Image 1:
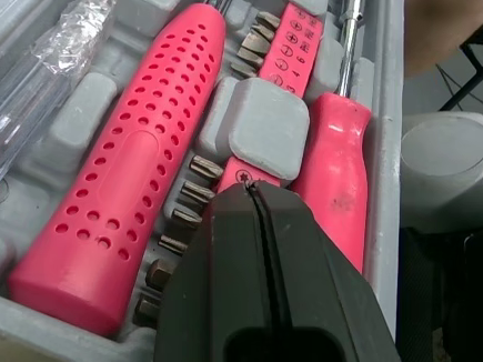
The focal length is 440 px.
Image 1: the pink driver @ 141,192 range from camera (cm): 9.4
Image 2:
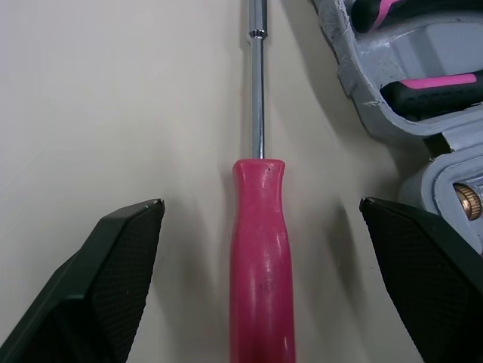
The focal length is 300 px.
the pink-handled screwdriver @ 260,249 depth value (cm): 9.3
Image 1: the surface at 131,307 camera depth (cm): 8.9
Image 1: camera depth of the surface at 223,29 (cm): 13.3
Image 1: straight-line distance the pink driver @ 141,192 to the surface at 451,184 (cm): 24.2
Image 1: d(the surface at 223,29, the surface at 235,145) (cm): 4.5
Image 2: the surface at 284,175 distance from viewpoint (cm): 11.6
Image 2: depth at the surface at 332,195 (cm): 11.4
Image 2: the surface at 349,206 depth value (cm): 11.2
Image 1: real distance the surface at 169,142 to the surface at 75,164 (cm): 2.3
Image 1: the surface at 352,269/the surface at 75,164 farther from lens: surface at 75,164
